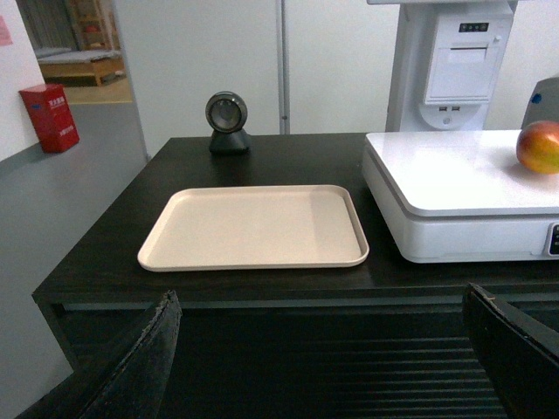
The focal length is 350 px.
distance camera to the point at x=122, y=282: 0.430 m
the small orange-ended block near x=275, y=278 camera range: No small orange-ended block in view
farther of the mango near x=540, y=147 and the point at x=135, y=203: The point at x=135, y=203
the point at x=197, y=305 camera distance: 0.424 m
